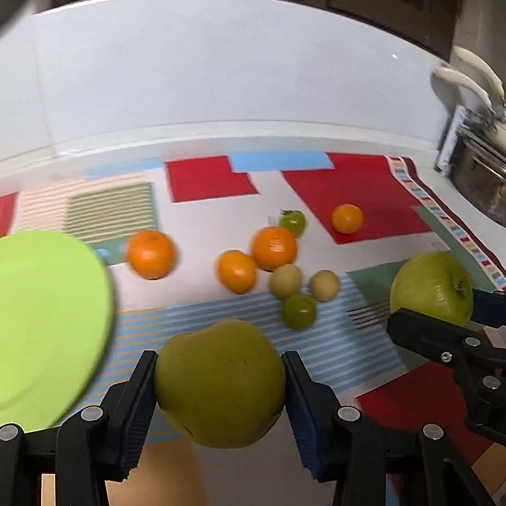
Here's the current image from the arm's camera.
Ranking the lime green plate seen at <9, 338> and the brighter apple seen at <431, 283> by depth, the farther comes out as the lime green plate.
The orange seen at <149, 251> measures 4.0 centimetres across.
